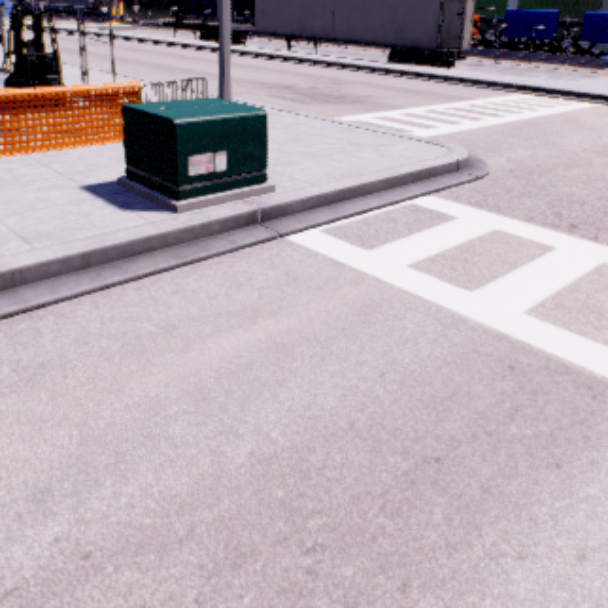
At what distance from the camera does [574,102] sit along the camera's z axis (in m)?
19.0

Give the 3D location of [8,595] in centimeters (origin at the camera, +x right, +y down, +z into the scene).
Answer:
(-134, 129, 317)

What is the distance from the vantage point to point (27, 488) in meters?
3.74

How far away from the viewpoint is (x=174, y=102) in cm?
769

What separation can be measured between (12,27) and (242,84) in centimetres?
908

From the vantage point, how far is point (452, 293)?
19.7 feet

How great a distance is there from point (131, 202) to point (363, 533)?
5293mm

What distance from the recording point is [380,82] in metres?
22.6

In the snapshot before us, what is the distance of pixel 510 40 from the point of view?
4676cm

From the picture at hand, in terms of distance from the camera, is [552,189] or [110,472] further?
[552,189]

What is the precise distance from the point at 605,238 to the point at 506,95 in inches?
579

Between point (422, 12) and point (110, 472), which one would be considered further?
point (422, 12)

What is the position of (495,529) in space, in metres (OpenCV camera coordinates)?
(1.04, 1.17, 3.49)

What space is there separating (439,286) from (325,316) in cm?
135

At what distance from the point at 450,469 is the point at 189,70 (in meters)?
23.6

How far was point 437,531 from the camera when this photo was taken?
3478 millimetres

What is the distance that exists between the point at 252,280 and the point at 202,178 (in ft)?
6.00

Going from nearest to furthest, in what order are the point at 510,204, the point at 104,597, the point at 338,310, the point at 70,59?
the point at 104,597, the point at 338,310, the point at 510,204, the point at 70,59

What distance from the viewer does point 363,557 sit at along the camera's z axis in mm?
3335

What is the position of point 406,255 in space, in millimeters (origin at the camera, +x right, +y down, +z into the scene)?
(1177, -578, 6837)

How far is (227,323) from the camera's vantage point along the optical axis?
5.41 metres

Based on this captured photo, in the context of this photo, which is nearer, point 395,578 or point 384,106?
point 395,578

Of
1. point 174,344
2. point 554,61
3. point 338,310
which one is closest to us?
point 174,344
